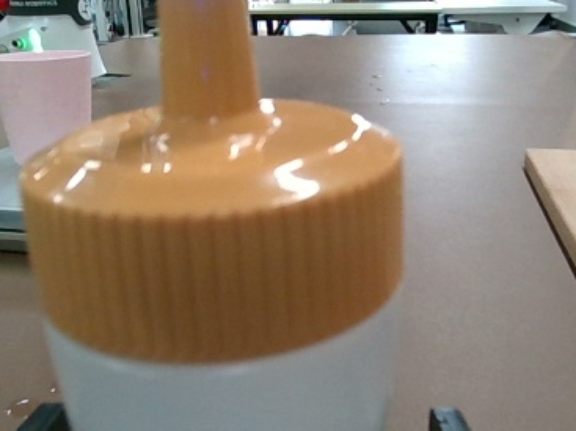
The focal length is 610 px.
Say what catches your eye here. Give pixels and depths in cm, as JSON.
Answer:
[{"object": "sauce bottle", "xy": [222, 337], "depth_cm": 8.3}]

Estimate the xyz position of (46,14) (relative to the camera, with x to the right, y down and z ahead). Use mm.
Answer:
(-374, -311, 932)

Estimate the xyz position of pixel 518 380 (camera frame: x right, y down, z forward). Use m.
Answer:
(0.107, 0.077, 0.282)

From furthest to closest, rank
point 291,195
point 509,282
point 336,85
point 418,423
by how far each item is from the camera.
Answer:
point 336,85 → point 509,282 → point 418,423 → point 291,195

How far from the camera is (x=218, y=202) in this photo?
7.8 cm

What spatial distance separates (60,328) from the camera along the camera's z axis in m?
0.088

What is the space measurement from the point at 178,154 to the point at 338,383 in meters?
0.043

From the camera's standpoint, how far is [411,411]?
0.870ft

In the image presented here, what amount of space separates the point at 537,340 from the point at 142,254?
28.2 centimetres

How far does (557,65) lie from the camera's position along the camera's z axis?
3.538 ft

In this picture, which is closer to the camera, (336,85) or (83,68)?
(83,68)

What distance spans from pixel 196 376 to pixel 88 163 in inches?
1.31

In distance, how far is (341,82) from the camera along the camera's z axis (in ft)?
3.158

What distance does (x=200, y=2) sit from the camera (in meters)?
0.082

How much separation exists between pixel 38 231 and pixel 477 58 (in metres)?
1.209

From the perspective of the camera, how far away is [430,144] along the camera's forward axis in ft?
2.087

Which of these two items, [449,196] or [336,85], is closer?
[449,196]

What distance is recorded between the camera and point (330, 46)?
1.366 metres
